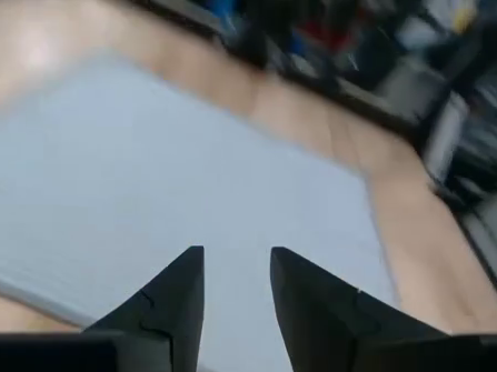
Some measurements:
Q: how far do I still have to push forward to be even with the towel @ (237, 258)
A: Projected onto the approach axis, the distance from the fingertips to the towel @ (237, 258) comes to 158 mm.
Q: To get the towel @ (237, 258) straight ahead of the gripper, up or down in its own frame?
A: For pointing at the towel @ (237, 258), the required vertical shift in gripper coordinates is down.
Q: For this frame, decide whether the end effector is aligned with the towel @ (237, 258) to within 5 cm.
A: no
